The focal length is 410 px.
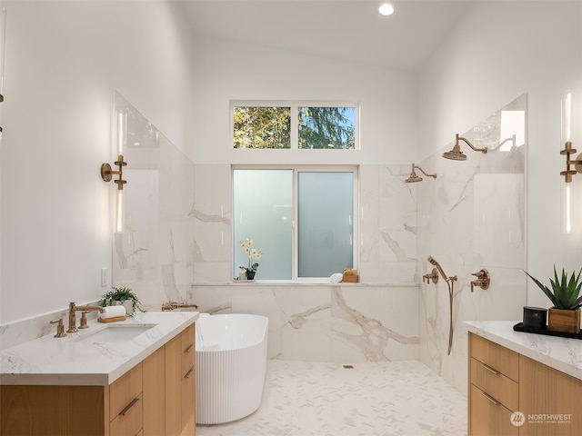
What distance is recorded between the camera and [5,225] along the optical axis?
1.51 meters

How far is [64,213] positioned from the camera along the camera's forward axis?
6.22 feet

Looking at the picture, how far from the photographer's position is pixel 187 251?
4.13m

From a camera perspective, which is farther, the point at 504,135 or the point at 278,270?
the point at 278,270

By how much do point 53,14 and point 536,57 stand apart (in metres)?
2.59

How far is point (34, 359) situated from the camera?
1.33 m

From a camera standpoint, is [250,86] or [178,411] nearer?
[178,411]

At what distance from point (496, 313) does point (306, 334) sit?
209 cm

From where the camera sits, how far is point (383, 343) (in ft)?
14.2

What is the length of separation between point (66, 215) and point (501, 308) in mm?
2658

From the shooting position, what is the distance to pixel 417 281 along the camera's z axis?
172 inches

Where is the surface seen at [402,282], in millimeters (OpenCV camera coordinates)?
(1208, 705, 4398)

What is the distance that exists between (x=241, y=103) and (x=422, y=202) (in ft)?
7.45

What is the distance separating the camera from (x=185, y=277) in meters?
4.05

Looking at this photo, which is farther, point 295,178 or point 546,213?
point 295,178

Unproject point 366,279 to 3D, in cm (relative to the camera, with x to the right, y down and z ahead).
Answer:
(83, 67, 443)

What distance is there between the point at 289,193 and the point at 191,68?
1.72 metres

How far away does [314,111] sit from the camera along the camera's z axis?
466 cm

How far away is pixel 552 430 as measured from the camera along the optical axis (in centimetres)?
142

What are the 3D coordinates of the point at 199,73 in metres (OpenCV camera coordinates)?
(-1.01, -1.60, 4.46)

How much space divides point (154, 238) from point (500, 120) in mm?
2631

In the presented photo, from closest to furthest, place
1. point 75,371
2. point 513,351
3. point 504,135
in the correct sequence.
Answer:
point 75,371, point 513,351, point 504,135

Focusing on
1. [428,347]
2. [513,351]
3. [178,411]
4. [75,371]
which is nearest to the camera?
[75,371]
